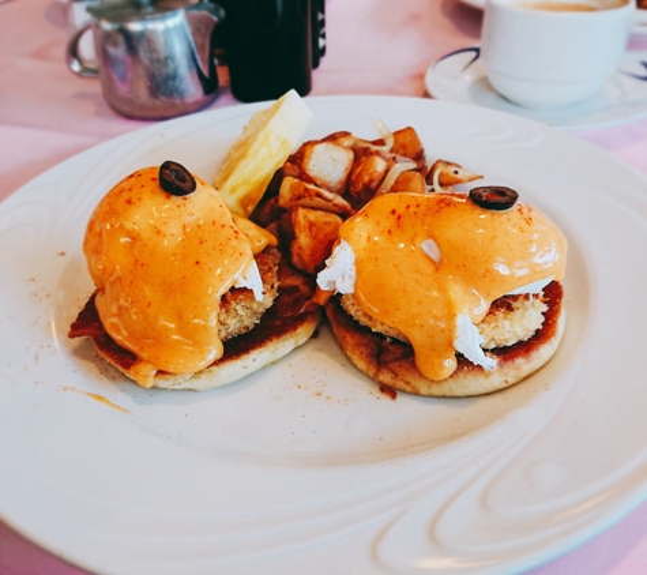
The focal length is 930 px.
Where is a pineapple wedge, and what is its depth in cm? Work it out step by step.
Position in the image: (262, 151)
Opposite edges: (226, 203), (298, 96)
Span in pixels = √((298 - 226)² + (203 - 96)²) = 129 px
Actual span ≈ 6.2 cm
Depth = focal length × actual span / span in pixels = 930 × 6.2 / 129 = 44.7 cm
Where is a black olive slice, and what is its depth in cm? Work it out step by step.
Position in the image: (493, 196)
Opposite edges: (470, 195), (518, 198)
Span in pixels = √((518 - 470)² + (198 - 195)²) = 48 px
Actual span ≈ 1.9 cm
Depth = focal length × actual span / span in pixels = 930 × 1.9 / 48 = 36.8 cm
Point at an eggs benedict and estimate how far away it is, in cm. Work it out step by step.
Position in the image: (187, 285)
Opposite edges: (94, 211), (279, 356)
Span in pixels = √((279 - 94)² + (356 - 211)²) = 235 px
Actual span ≈ 9.5 cm
Depth = focal length × actual span / span in pixels = 930 × 9.5 / 235 = 37.6 cm
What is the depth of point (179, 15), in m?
0.504
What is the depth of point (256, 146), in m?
0.438
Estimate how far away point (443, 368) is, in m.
0.361
